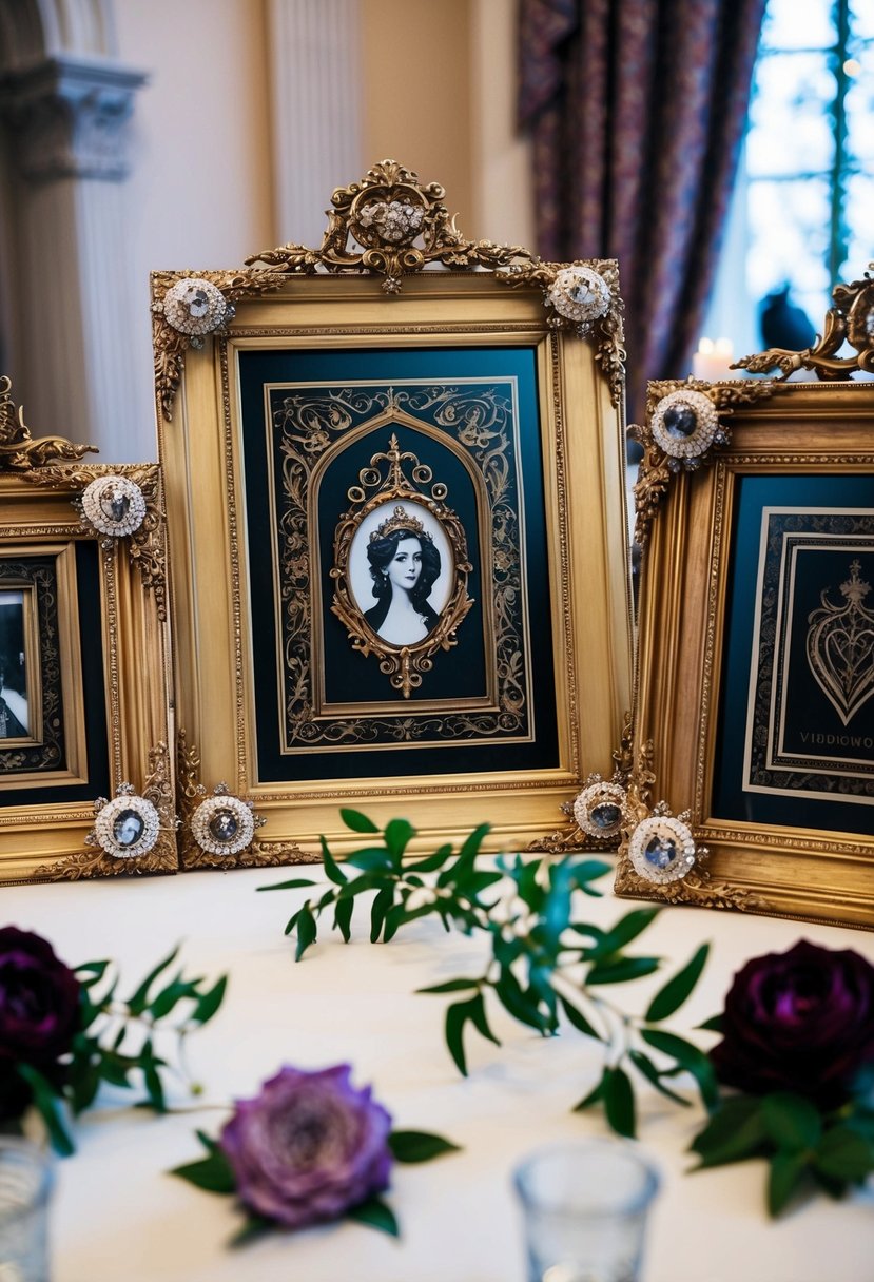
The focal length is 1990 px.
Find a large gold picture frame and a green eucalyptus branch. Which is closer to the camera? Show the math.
Large gold picture frame: at (373, 469), depth ≈ 128.2 cm
Green eucalyptus branch: at (521, 953), depth ≈ 94.5 cm
Compare the depths: 94.5 < 128.2
Closer to the camera: green eucalyptus branch
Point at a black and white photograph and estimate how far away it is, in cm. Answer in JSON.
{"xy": [402, 571], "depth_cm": 127.9}
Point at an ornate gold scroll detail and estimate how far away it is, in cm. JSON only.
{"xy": [390, 232], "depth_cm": 127.6}
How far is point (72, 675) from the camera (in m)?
1.248
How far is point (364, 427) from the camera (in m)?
1.284
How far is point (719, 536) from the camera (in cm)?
119.8
